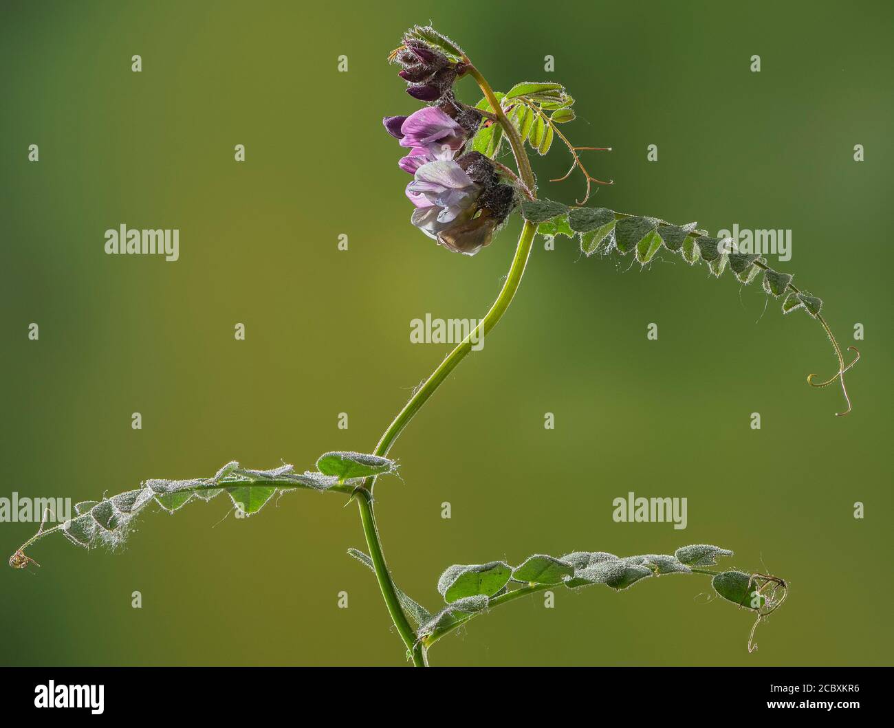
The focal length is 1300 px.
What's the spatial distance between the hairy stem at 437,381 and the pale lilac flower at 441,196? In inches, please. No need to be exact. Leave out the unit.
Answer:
1
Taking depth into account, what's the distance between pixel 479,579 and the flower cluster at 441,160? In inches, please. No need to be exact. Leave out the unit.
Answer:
2
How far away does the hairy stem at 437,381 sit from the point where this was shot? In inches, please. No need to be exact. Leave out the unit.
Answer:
7
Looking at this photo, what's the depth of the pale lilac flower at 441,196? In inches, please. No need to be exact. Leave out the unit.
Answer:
7
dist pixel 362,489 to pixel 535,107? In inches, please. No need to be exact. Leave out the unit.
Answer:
3
